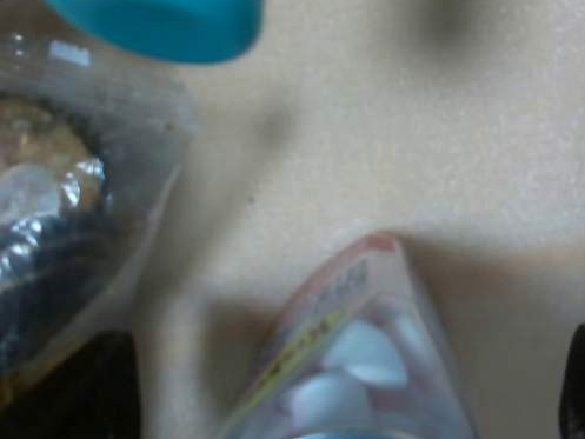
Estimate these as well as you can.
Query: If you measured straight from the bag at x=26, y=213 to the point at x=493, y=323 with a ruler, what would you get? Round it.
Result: around 7cm
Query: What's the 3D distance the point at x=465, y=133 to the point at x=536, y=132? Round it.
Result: around 1cm
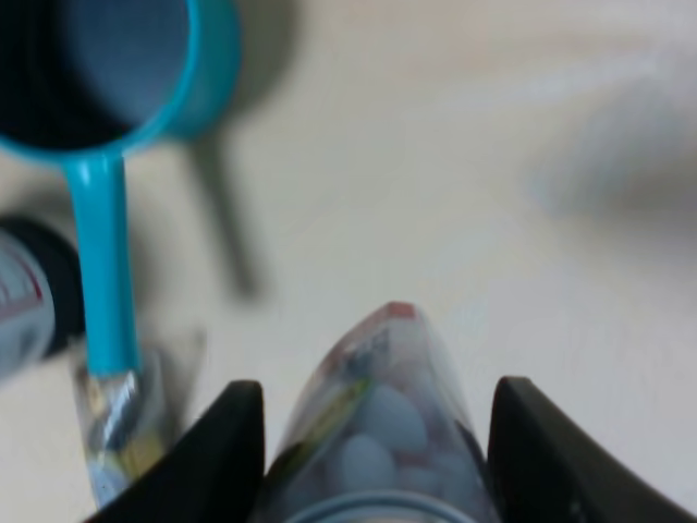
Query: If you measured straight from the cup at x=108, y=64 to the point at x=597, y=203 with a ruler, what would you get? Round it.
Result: around 22cm
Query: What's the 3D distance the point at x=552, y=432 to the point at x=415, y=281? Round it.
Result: around 20cm
